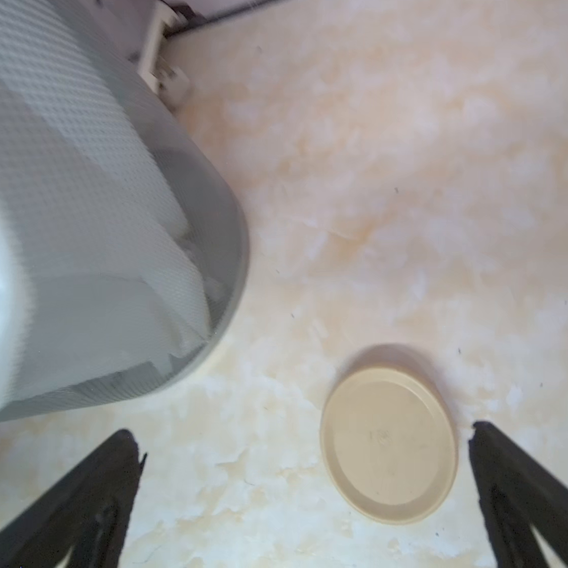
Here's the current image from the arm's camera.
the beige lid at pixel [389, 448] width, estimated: 0.080 m
